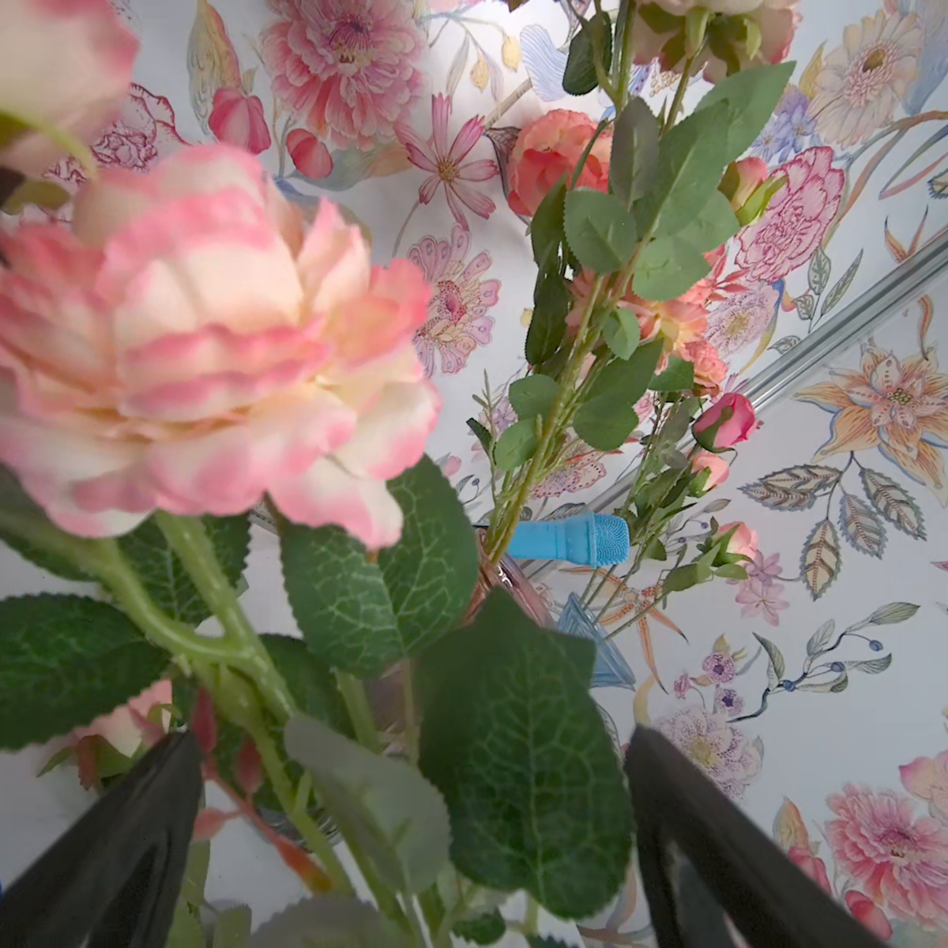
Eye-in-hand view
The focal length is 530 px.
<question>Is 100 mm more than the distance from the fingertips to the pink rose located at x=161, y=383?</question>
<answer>Yes</answer>
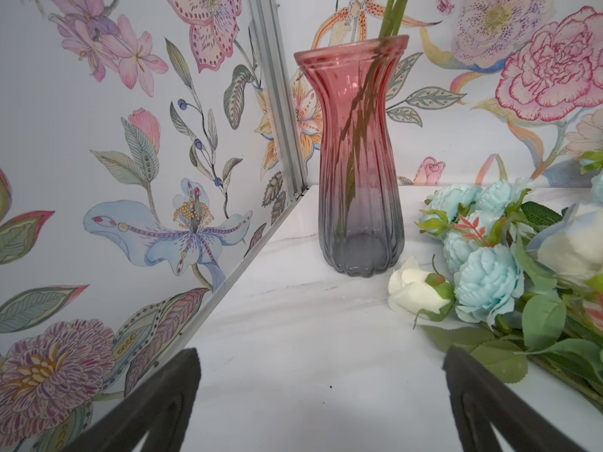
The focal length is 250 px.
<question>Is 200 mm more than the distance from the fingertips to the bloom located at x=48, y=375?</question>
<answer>No</answer>
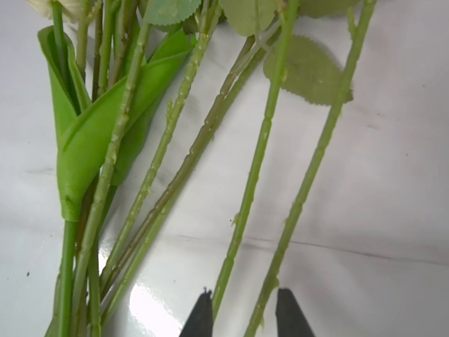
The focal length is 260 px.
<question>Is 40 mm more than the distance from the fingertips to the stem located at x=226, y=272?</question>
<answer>No</answer>
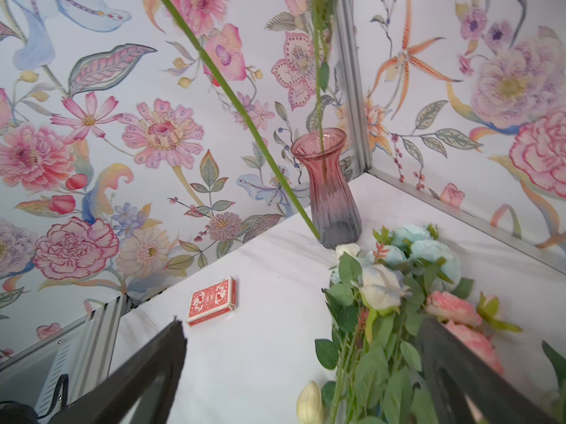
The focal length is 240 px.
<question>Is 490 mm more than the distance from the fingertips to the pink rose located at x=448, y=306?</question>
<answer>Yes</answer>
